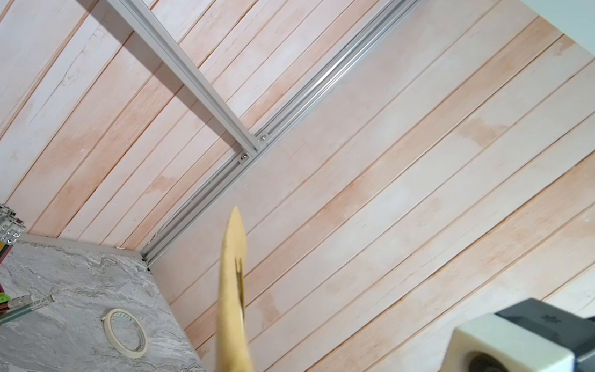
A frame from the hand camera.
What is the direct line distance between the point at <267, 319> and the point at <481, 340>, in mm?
707 mm
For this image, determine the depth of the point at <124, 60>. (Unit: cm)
50.8 cm
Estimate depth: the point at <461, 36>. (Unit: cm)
85.3 cm
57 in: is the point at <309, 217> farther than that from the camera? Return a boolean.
false
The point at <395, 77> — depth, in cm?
86.1 cm
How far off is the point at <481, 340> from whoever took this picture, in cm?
14.3 cm
